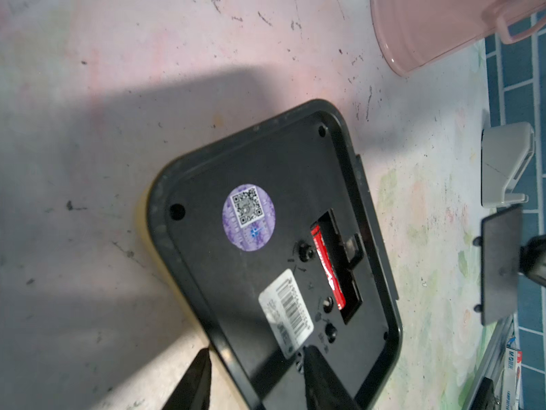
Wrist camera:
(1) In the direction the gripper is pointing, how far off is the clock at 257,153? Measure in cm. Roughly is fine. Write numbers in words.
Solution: three centimetres
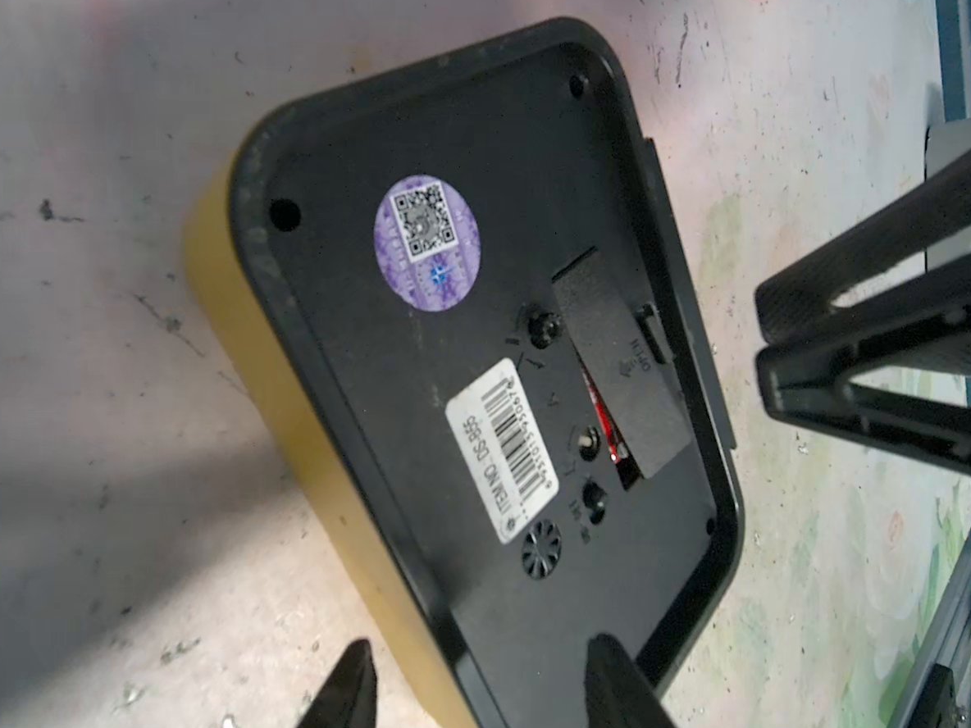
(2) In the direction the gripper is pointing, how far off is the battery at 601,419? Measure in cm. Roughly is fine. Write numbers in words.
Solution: five centimetres
